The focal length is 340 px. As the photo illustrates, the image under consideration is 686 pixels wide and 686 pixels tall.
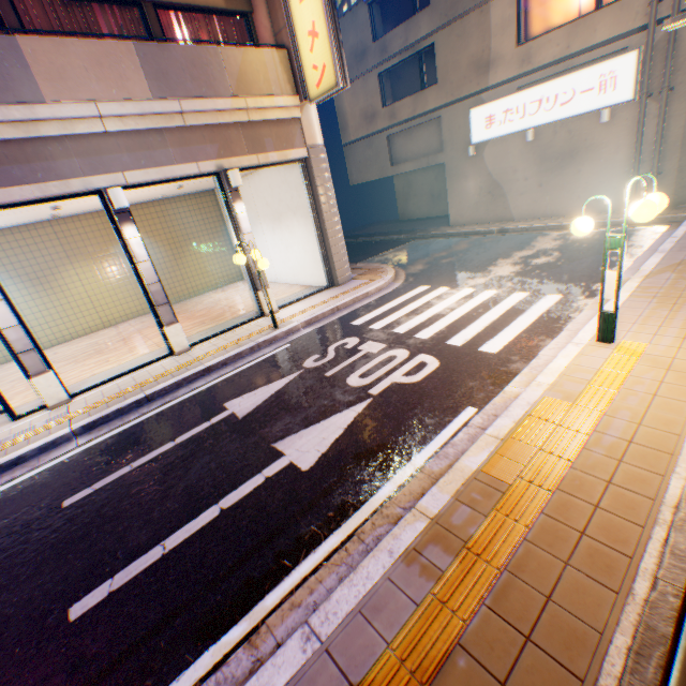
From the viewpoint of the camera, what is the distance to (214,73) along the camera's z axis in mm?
8500

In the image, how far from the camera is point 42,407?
791cm

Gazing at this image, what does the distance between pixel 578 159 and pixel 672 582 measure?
642 inches

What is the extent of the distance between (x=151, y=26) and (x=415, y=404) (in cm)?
1133

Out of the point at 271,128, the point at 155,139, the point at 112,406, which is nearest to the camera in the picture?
the point at 112,406

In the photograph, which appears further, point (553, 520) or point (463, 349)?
point (463, 349)

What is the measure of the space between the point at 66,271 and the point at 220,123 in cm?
918

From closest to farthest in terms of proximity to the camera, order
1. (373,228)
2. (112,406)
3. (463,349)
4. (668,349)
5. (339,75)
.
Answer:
(668,349) < (463,349) < (112,406) < (339,75) < (373,228)

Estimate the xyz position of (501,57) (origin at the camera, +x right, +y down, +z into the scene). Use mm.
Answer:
(6633, -11985, 14391)

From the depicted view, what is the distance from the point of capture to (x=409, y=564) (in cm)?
300

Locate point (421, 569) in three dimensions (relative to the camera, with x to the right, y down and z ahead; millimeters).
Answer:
(674, 1940, 2936)

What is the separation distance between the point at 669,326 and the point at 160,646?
7.85 metres

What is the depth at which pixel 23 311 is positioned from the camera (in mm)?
12672

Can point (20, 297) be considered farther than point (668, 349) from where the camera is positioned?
Yes

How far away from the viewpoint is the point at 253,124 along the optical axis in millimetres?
9516

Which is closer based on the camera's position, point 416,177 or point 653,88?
point 653,88

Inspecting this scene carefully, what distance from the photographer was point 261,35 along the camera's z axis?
10.3m

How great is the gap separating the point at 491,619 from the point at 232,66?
1164cm

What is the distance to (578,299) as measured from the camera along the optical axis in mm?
7625

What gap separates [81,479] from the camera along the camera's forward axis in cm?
551

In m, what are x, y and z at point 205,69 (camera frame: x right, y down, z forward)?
(-3.35, -6.67, 8.35)

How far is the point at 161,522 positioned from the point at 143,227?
14.0 meters

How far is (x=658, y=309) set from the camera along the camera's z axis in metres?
6.06
